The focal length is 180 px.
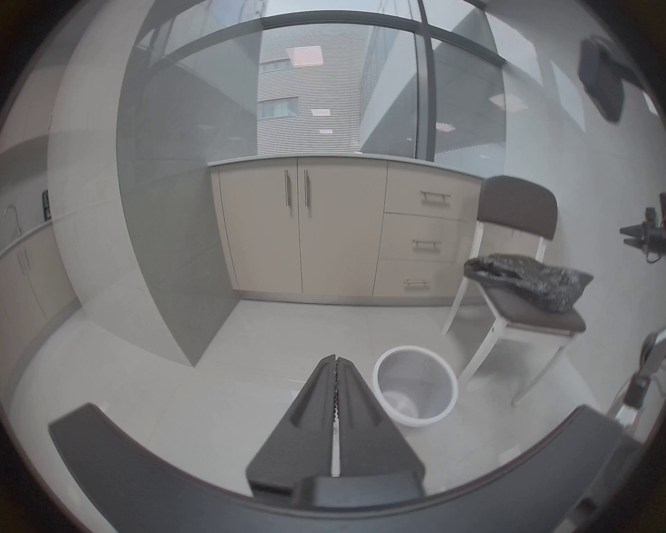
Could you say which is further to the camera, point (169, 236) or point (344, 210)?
point (344, 210)

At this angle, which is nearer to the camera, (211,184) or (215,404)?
(215,404)

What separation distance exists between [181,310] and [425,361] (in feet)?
2.929

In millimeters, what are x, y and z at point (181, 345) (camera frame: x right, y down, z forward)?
(-601, 310, 541)

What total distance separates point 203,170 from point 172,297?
0.554m

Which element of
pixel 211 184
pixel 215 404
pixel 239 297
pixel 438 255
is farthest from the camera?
pixel 239 297

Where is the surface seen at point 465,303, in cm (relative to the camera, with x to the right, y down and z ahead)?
(90.5, 24.6, 104.5)

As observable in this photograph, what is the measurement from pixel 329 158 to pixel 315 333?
2.606 ft

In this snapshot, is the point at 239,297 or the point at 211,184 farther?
the point at 239,297

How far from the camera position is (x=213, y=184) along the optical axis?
70.0 centimetres

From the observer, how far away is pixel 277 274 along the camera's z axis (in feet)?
3.007

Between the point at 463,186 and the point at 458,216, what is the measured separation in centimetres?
14.8

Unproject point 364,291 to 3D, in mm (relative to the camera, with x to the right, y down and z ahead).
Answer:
(167, 131, 960)

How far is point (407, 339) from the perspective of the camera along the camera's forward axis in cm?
82.1

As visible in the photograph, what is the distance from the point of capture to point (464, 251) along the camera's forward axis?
825 mm

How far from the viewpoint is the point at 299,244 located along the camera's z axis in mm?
839

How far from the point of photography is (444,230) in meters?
0.784

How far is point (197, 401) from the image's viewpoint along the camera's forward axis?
1.498 ft

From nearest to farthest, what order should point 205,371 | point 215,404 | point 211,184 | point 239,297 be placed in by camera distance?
point 215,404
point 205,371
point 211,184
point 239,297

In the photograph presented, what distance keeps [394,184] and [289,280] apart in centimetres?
69.1

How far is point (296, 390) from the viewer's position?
22.80 inches

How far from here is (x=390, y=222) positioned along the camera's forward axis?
784mm

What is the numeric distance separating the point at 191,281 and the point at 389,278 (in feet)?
3.061
